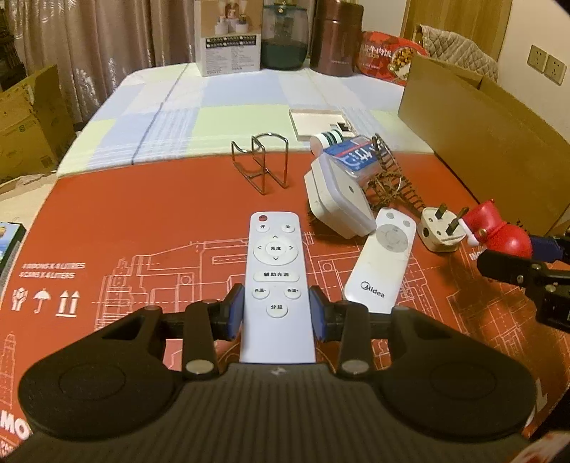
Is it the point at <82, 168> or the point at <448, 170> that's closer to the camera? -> the point at <82, 168>
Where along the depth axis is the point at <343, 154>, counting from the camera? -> 10.7 inches
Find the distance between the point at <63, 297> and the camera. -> 6.7 inches
